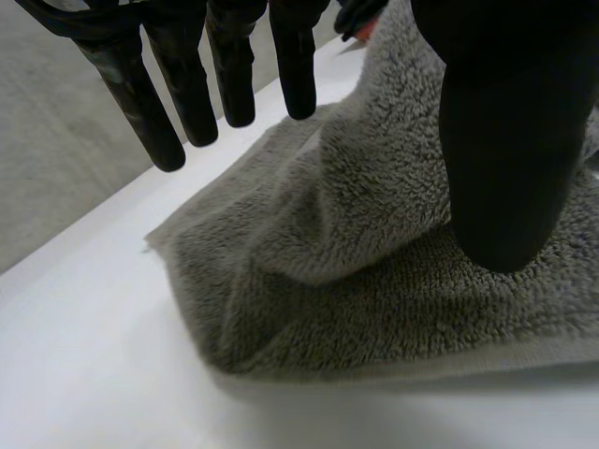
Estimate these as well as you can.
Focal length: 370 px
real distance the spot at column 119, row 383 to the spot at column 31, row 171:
48 cm
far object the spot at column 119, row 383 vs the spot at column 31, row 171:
The spot at column 31, row 171
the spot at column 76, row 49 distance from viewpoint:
55 cm
